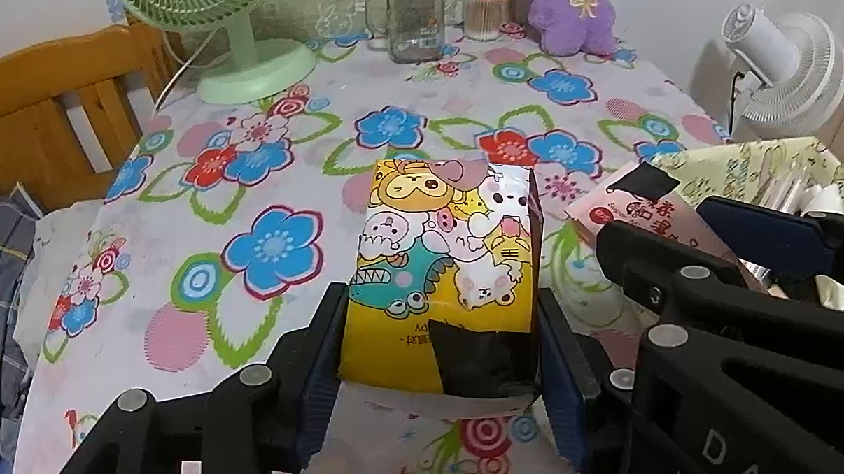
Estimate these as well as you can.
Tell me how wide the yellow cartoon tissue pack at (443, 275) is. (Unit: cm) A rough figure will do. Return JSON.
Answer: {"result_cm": 5}
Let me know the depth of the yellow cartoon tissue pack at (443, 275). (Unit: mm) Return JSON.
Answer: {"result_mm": 107}
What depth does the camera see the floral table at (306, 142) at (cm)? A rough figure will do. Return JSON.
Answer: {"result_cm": 42}
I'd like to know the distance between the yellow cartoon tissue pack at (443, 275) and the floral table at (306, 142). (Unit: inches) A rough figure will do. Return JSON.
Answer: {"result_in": 14}
